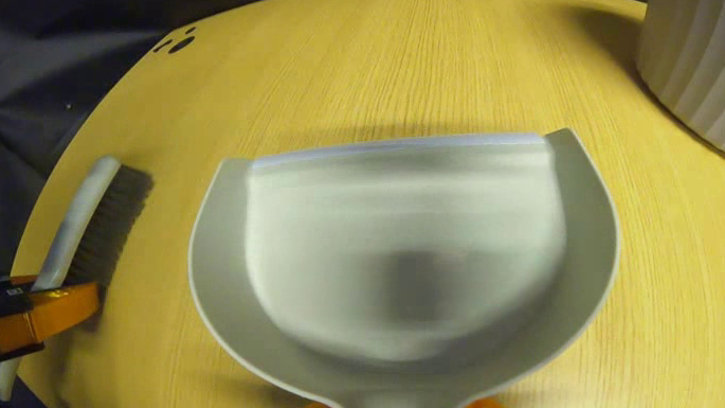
excess range of the surface at column 639, row 116 relative to the dustpan seen at column 404, row 258: 3 cm
distance the dustpan seen at column 404, row 258 to the surface at column 255, row 90: 24 cm
depth reading for the surface at column 290, row 340: 15 cm
the surface at column 639, row 116–the surface at column 185, row 233 distance: 37 cm
est. distance the surface at column 651, row 302 to the surface at column 129, row 351: 35 cm
shallower of the surface at column 255, row 90 and the surface at column 129, row 351: the surface at column 129, row 351
farther target (the surface at column 185, row 233, the surface at column 651, row 302): the surface at column 185, row 233
